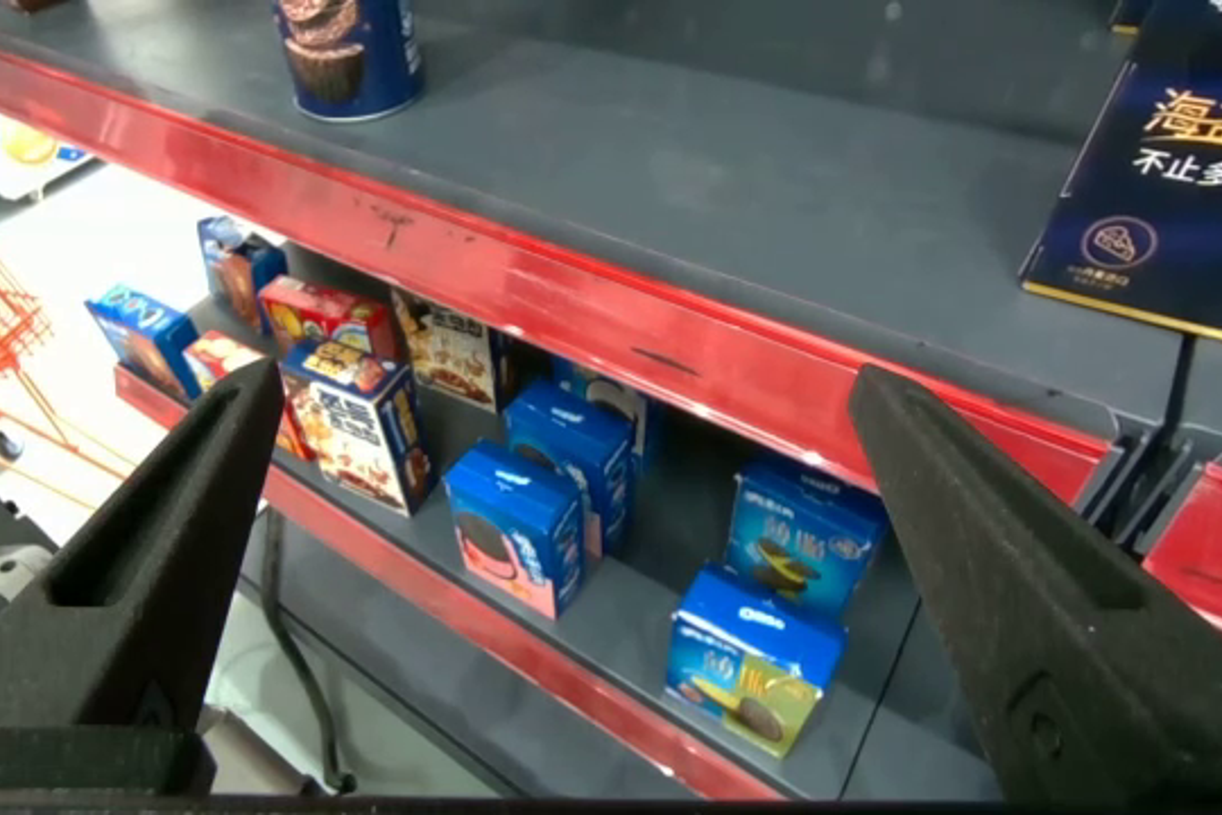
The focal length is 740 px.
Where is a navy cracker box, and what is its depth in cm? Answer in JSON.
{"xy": [1139, 256], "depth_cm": 21.3}
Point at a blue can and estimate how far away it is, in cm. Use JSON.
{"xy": [349, 44], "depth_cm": 33.7}
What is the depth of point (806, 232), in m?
0.272
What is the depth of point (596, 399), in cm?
58.6
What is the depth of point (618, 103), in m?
0.353
